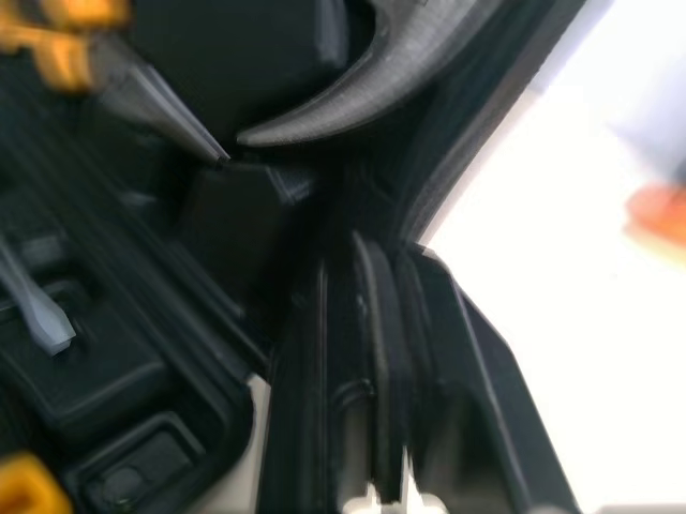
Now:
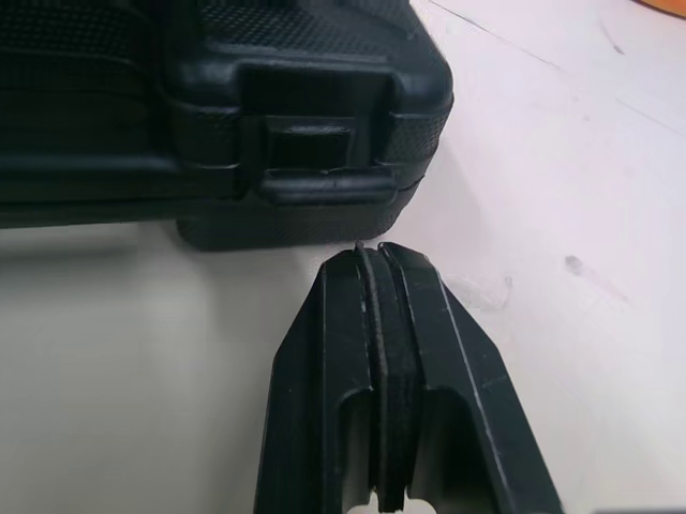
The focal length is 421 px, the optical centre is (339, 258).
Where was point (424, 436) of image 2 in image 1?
on the gripper
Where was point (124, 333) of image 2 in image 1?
out of view
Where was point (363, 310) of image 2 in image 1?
on the gripper
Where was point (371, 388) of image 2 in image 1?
on the gripper
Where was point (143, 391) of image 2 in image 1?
out of view
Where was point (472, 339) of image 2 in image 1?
on the gripper
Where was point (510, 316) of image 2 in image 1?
out of view
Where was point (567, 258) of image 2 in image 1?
out of view
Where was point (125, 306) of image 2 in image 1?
out of view
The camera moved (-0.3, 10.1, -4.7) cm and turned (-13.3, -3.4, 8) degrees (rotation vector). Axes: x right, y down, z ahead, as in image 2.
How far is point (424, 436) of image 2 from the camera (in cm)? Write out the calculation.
In image 1: it moves with the camera, so can't triangulate
Estimated depth ≈ 5.9 cm
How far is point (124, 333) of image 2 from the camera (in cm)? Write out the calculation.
In image 1: out of view, so can't triangulate
Estimated depth ≈ 10.5 cm
